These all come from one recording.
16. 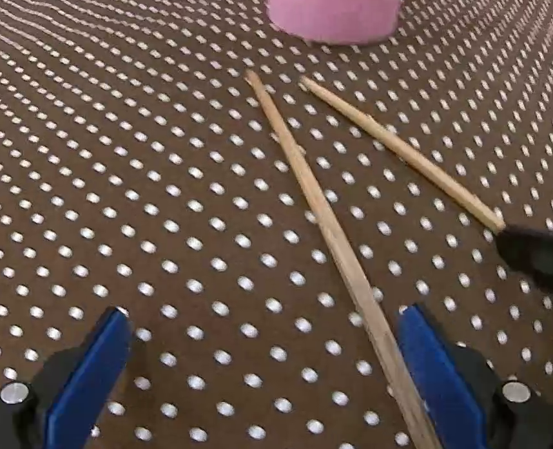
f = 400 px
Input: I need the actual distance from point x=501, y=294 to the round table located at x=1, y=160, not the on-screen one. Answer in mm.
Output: Around 230 millimetres
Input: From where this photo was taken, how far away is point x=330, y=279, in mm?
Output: Around 133 millimetres
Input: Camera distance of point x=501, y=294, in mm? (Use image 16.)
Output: Around 129 millimetres
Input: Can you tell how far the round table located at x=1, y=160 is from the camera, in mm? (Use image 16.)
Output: Around 161 millimetres
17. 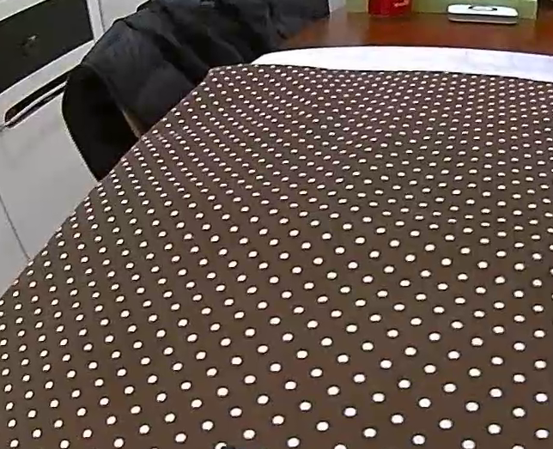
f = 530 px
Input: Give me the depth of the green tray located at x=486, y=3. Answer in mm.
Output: Around 693 millimetres
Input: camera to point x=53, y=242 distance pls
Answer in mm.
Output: Around 317 millimetres
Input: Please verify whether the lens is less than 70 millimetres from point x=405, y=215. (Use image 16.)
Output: Nope
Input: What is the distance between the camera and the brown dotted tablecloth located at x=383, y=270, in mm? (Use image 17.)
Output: Around 240 millimetres
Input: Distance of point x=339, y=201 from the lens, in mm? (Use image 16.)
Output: Around 150 millimetres
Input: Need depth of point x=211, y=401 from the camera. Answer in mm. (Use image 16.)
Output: Around 111 millimetres
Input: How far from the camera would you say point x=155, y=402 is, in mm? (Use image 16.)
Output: Around 110 millimetres
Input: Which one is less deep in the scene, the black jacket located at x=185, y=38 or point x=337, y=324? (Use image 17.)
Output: Point x=337, y=324
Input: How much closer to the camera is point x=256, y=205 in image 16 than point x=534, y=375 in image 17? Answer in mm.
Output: 24 millimetres
